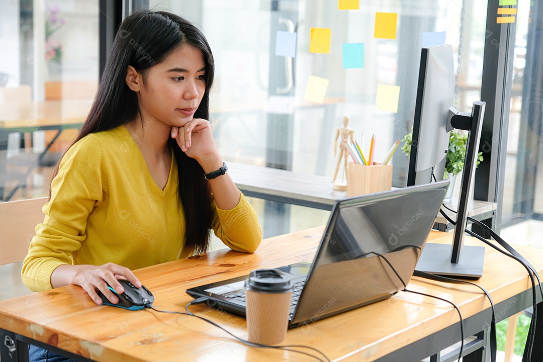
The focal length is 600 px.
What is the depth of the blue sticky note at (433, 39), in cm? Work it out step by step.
Opposite edges: (421, 39), (445, 38)
True size parallel to the image plane ≈ 9.1 cm
Size in the image = √((445 - 421)² + (39 - 38)²) = 24 px
Depth = focal length · true size / size in the image = 600 · 9.1 / 24 = 227.5 cm
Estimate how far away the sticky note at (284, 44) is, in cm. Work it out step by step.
Opposite edges: (285, 31), (285, 56)
True size parallel to the image plane ≈ 11.5 cm
Size in the image = 56 - 31 = 25 px
Depth = focal length · true size / size in the image = 600 · 11.5 / 25 = 276.0 cm
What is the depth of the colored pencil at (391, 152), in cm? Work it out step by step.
Opposite edges: (399, 138), (384, 165)
True size parallel to the image plane ≈ 10.5 cm
Size in the image = √((399 - 384)² + (165 - 138)²) = 31 px
Depth = focal length · true size / size in the image = 600 · 10.5 / 31 = 203.2 cm
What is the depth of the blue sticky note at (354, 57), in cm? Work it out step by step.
Opposite edges: (353, 43), (353, 68)
True size parallel to the image plane ≈ 10.6 cm
Size in the image = 68 - 43 = 25 px
Depth = focal length · true size / size in the image = 600 · 10.6 / 25 = 254.4 cm
